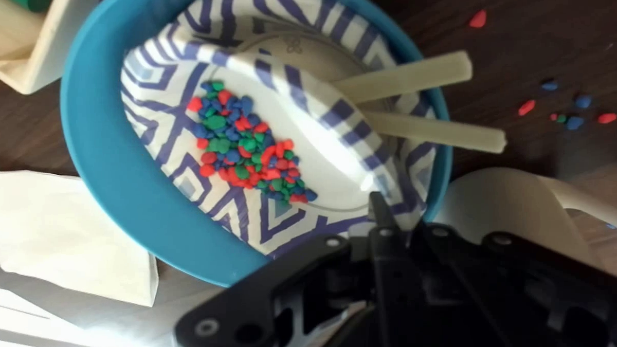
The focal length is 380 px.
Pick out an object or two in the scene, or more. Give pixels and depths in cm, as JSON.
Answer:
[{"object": "white plate", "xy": [316, 159], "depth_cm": 19.8}, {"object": "blue bowl", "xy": [110, 164], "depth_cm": 18.9}]

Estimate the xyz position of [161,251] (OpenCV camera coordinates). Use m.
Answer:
(-0.079, 0.042, 0.204)

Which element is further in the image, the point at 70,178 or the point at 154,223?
the point at 70,178

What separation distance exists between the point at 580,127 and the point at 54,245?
1.260 feet

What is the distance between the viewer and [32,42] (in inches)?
7.26

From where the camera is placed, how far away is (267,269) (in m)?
0.107

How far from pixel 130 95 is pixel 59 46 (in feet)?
0.107

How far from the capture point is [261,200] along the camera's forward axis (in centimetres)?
22.2

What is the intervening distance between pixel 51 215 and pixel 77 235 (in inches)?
0.97

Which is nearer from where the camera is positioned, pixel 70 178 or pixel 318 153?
pixel 318 153

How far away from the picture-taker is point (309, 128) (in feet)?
0.616

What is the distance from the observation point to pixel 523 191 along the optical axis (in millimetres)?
214

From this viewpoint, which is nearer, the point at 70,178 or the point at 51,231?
the point at 70,178

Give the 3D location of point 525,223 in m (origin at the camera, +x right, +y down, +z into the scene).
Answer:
(0.111, 0.026, 0.189)

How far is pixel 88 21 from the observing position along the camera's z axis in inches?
5.73

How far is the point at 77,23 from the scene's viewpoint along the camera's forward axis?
160mm

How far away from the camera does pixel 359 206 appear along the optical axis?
201 mm

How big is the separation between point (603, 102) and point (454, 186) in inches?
3.57
